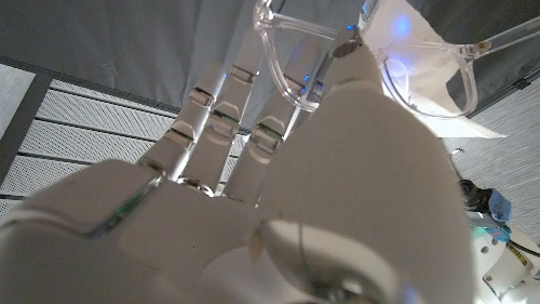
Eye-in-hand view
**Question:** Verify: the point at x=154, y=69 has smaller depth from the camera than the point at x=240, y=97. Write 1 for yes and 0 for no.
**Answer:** 0

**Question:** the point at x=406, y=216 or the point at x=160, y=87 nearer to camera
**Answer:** The point at x=406, y=216.

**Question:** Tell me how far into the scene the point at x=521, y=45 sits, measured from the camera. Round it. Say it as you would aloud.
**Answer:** Twenty-eight inches.

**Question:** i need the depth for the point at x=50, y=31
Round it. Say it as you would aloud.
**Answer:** Twenty-one inches.

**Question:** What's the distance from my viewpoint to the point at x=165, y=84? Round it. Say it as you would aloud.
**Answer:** Twenty-eight inches.

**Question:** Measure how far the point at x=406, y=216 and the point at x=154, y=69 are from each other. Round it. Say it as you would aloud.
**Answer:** Twenty-nine inches.

